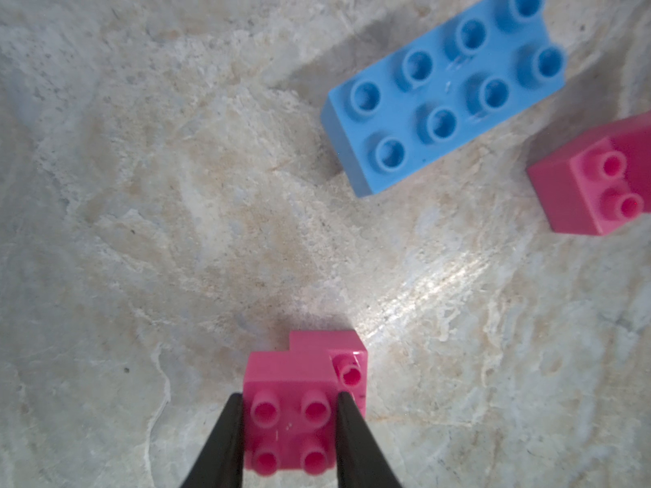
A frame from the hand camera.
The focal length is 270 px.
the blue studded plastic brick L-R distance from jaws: right 5.6 cm
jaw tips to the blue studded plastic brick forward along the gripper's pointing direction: 3.0 cm
